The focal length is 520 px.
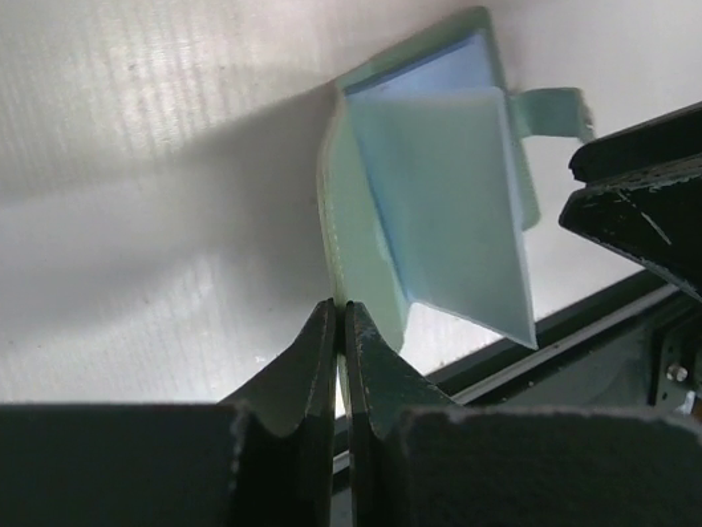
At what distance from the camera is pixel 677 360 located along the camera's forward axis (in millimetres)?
371

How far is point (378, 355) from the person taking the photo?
0.102m

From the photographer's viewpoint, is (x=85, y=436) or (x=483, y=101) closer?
(x=85, y=436)

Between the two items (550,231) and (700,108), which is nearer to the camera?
(700,108)

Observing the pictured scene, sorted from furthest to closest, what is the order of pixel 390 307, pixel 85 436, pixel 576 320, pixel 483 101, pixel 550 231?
pixel 576 320
pixel 550 231
pixel 390 307
pixel 483 101
pixel 85 436

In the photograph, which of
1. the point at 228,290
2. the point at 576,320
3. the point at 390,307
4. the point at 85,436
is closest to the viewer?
the point at 85,436

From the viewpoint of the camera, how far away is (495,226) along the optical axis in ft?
0.558

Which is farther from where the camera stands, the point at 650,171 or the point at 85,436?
the point at 650,171

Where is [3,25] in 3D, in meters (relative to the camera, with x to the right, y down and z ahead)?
(-0.093, -0.063, 0.135)

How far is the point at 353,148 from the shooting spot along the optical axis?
0.640 ft

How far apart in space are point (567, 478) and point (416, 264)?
174 mm

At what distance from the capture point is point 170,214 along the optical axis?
172mm

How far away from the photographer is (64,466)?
0.103ft

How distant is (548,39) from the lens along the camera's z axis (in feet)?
0.780

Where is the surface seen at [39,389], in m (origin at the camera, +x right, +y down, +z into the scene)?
(-0.101, 0.041, 0.166)

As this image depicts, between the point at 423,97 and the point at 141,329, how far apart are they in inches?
4.85

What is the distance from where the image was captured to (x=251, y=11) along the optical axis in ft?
0.548

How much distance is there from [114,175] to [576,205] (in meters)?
0.148

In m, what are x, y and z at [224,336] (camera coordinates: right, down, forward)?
(-0.048, 0.027, 0.195)

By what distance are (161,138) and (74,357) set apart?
7.7 centimetres

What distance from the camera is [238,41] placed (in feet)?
0.549

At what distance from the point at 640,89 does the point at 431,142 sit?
0.181 metres

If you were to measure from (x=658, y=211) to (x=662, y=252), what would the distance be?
1.2 centimetres
